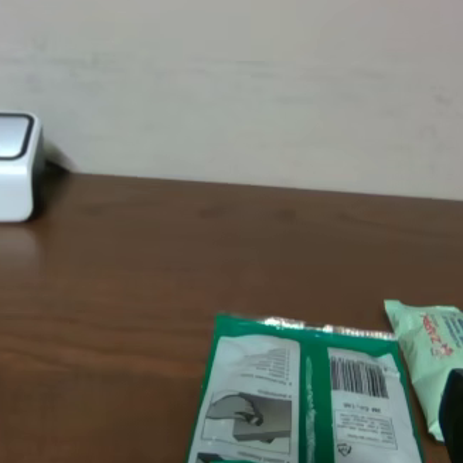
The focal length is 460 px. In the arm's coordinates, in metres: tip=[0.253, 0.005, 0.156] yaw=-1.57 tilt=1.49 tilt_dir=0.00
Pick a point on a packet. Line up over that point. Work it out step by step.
Packet: pixel (305, 431)
Going straight down, the gripper lands: below the image
Offset right in the image: about 0.066 m
Offset up in the image: about 0.118 m
Image right, in the arm's axes = (cos(yaw), sin(yaw)) = (cos(-1.57), sin(-1.57)) = (0.001, -1.000)
Image up, in the arm's axes = (-sin(yaw), cos(yaw)) = (1.000, 0.001)
Move = offset right * image right + offset up * image up = 0.066 * (0.001, -1.000) + 0.118 * (1.000, 0.001) = (0.118, -0.066) m
New position = tip + move = (0.253, 0.005) + (0.118, -0.066) = (0.371, -0.061) m
Distance to move = sqrt(0.118^2 + (-0.066)^2) = 0.135 m
Already lined up (within 0.02 m)? 0.135 >= 0.02, so no
